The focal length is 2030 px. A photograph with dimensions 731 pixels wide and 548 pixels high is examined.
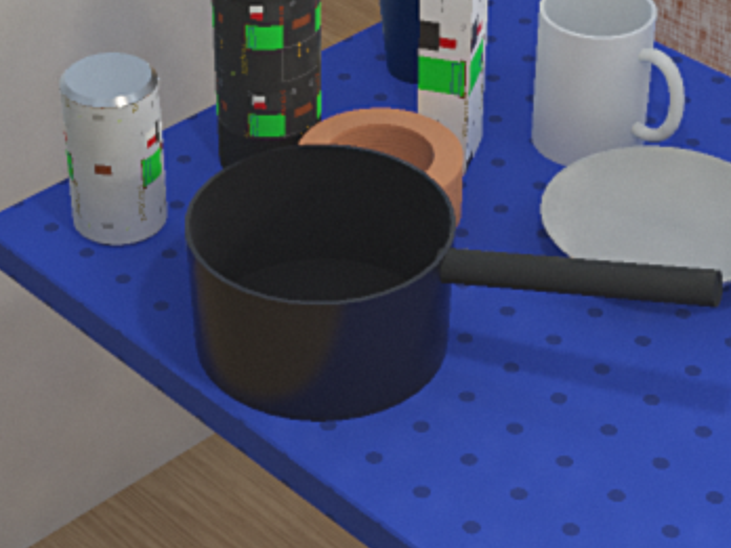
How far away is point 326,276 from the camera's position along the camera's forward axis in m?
1.375

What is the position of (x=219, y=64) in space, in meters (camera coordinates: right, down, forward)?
(-0.102, -0.148, 1.423)

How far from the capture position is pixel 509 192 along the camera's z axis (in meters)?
1.459

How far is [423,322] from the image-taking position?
1.252 meters

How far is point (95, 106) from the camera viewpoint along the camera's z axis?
4.367 feet

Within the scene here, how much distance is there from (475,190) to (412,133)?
0.065 meters

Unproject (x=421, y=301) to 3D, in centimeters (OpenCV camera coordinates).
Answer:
(3.4, 1.7, 123.8)

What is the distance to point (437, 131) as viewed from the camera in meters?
1.435

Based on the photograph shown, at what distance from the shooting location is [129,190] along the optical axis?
4.510 ft

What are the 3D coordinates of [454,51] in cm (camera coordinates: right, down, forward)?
(6.2, -15.5, 141.6)

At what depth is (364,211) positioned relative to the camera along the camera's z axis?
1.361 meters

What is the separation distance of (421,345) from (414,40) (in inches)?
14.03

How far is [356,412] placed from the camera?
1264mm

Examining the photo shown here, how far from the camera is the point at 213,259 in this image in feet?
4.383

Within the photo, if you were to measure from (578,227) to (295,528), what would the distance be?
0.852 m
